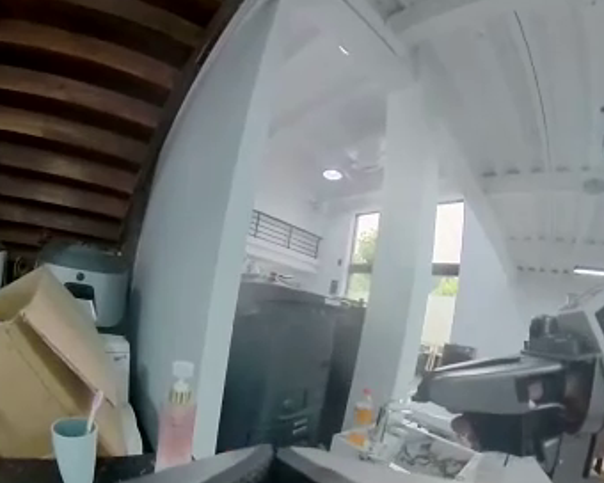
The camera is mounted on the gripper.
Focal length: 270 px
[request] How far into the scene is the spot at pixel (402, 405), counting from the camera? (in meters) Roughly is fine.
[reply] approx. 1.00 meters
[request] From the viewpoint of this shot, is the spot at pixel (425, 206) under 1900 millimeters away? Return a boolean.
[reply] true
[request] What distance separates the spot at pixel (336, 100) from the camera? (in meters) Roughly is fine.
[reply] approx. 2.18 meters
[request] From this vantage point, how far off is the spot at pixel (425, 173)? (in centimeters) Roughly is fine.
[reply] approx. 143 centimeters
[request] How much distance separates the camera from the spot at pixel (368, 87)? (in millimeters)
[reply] approx. 1973 millimeters
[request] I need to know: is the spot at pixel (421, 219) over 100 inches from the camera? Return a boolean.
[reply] false
